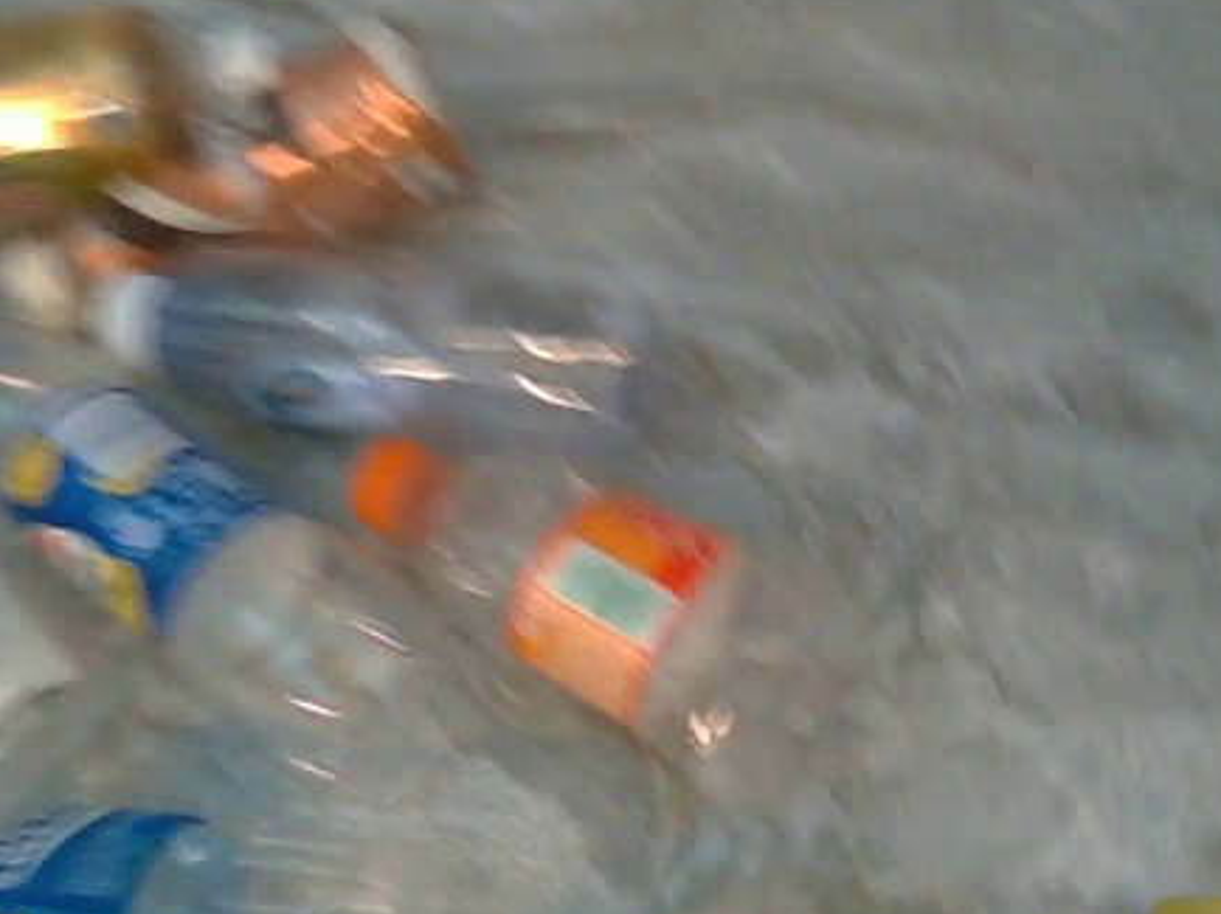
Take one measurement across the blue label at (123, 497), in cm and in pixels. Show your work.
Physical span ~ 5.0 cm
Edges: (66, 566), (178, 433)
Apparent span = sqrt((178 - 66)**2 + (566 - 433)**2) = 174 px
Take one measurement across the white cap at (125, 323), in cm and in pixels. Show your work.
Physical span ~ 2.8 cm
Edges: (117, 356), (137, 274)
Apparent span = sqrt((137 - 117)**2 + (356 - 274)**2) = 84 px
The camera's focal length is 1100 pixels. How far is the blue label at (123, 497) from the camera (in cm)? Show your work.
Depth = focal length * physical span / apparent span = 1100 * 5.0 / 174 = 31.6 cm
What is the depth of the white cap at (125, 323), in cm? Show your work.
Depth = focal length * physical span / apparent span = 1100 * 2.8 / 84 = 36.7 cm
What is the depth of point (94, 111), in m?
0.370
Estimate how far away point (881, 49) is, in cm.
40.1
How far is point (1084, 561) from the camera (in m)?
0.326
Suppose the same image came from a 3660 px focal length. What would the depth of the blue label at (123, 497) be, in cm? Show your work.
Depth = focal length * physical span / apparent span = 3660 * 5.0 / 174 = 105.2 cm
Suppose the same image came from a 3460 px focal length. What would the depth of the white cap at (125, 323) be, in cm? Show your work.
Depth = focal length * physical span / apparent span = 3460 * 2.8 / 84 = 115.3 cm
